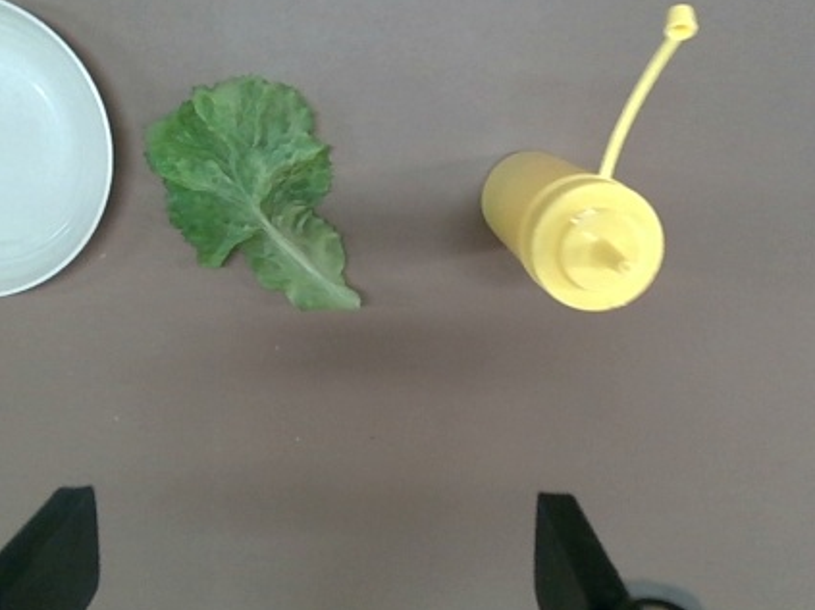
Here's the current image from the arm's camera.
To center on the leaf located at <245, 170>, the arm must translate left.
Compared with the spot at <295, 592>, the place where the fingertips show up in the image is higher.
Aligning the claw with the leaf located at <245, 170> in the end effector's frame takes 6.9 cm to the left and 6.7 cm up.
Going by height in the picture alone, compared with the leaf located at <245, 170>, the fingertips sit lower.
